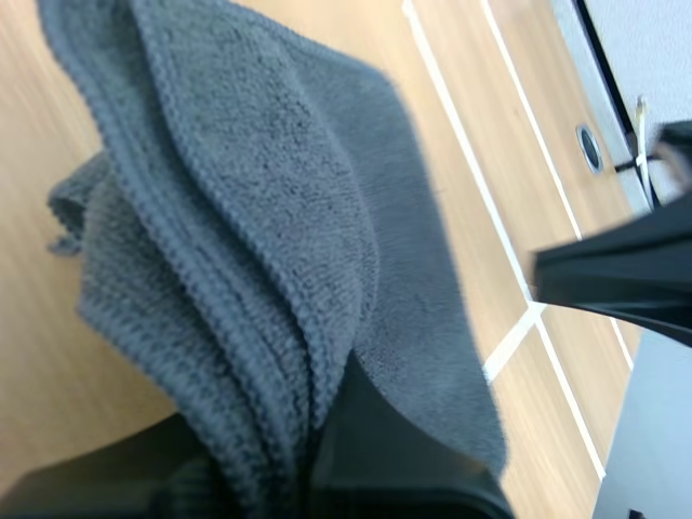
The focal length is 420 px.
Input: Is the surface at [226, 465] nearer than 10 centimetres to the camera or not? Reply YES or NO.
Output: YES
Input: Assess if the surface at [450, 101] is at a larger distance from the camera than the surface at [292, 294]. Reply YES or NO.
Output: YES
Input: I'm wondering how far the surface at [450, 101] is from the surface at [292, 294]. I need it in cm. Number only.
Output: 25.1
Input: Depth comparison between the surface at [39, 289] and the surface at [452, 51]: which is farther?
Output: surface at [452, 51]
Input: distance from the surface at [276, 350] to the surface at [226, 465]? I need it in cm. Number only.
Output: 2.2
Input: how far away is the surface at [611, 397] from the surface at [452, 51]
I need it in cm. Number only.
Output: 33.6
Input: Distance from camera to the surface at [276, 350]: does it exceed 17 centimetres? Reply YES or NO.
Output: NO
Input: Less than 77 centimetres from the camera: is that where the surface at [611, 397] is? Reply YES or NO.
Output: YES
